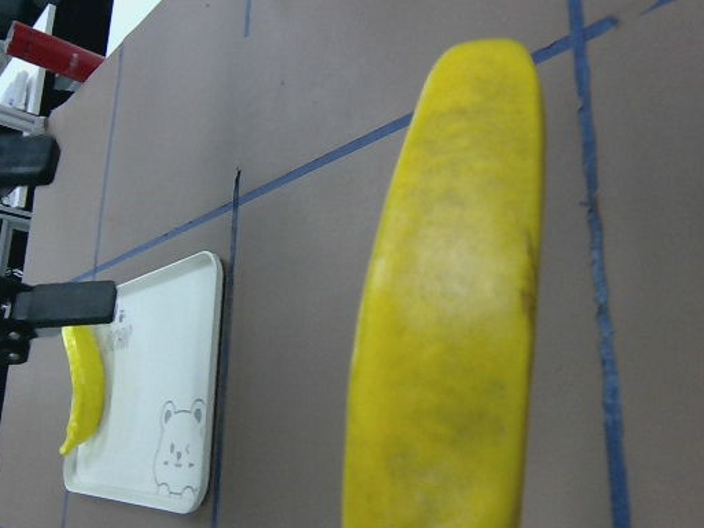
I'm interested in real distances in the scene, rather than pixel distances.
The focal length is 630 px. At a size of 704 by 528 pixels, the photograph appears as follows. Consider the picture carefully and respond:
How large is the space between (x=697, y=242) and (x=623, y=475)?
125 millimetres

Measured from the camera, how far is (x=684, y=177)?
327 millimetres

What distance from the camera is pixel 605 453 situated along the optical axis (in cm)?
33.0

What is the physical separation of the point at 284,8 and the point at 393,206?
0.62 metres

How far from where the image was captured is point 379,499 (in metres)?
0.11

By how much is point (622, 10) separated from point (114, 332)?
0.73 meters

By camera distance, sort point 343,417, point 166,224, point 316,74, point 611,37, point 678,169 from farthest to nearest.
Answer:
point 166,224, point 316,74, point 343,417, point 611,37, point 678,169

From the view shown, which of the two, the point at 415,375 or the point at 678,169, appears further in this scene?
the point at 678,169

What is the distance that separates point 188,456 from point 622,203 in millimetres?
493

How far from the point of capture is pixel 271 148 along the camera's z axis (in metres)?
0.65

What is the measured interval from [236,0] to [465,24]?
1.327ft

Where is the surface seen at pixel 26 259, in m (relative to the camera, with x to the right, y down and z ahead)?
(-0.649, -0.008, 1.281)

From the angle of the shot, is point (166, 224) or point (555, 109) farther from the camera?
point (166, 224)

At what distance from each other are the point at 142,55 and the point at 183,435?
622 mm

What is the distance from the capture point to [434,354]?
0.363 feet

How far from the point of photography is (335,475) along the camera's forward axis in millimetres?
484

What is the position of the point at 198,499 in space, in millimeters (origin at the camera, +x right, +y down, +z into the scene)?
(-149, 229, 614)

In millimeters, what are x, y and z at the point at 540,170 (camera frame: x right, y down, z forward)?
(37, -18, 124)

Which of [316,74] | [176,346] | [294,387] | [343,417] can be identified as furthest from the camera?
[176,346]

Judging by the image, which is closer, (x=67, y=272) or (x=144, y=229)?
(x=144, y=229)

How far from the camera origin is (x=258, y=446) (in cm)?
56.6

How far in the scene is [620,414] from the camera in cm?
32.8

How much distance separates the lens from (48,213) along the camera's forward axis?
1227mm
